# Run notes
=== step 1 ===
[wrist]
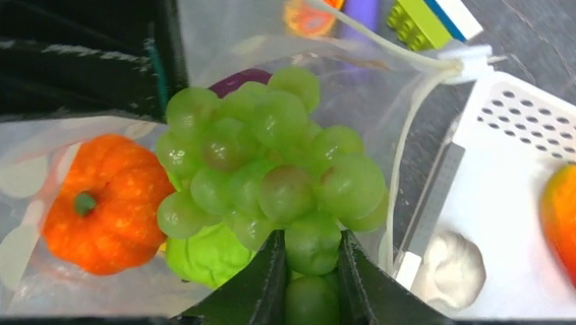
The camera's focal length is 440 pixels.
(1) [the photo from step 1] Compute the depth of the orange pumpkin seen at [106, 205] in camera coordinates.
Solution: That's 9.7 inches.
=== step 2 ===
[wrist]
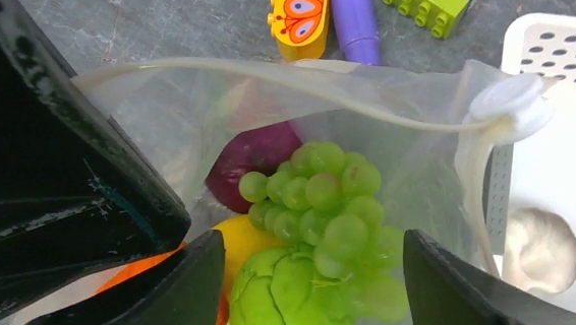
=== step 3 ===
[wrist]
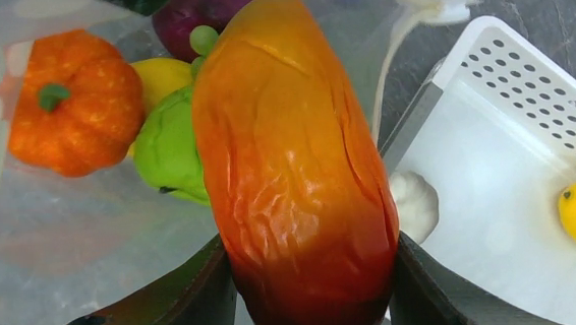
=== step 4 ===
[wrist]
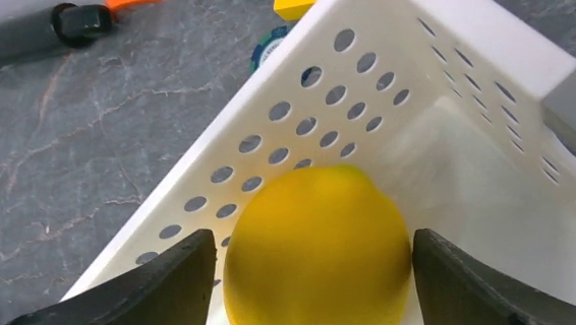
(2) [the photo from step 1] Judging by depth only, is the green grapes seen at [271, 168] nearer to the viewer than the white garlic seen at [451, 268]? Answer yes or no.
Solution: Yes
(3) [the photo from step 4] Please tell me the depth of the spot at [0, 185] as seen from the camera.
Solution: Approximately 15.1 inches.
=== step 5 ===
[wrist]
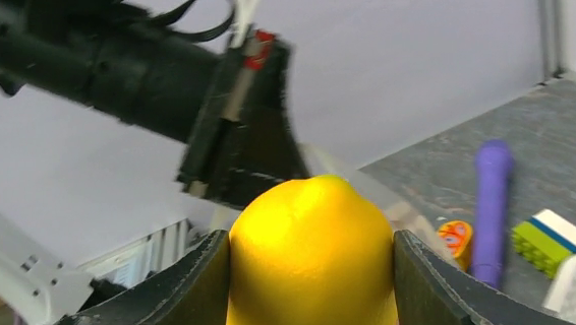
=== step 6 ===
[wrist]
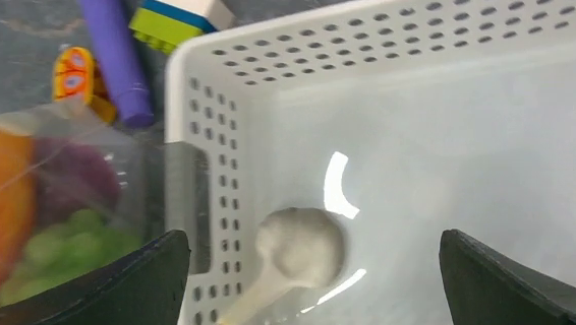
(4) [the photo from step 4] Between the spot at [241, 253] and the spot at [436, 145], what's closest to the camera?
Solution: Looks like the spot at [241, 253].
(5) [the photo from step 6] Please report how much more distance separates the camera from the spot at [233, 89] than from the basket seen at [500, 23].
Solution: The spot at [233, 89] sits 2.8 inches further back.
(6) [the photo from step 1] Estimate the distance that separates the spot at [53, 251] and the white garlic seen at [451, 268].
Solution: approx 10.7 inches
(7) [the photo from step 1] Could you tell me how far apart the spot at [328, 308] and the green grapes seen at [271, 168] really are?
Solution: About 1.8 inches, straight-line.
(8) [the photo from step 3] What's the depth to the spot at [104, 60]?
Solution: Depth: 9.5 inches.
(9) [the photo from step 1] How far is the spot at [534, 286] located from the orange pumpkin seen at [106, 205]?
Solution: Just about 13.0 inches.
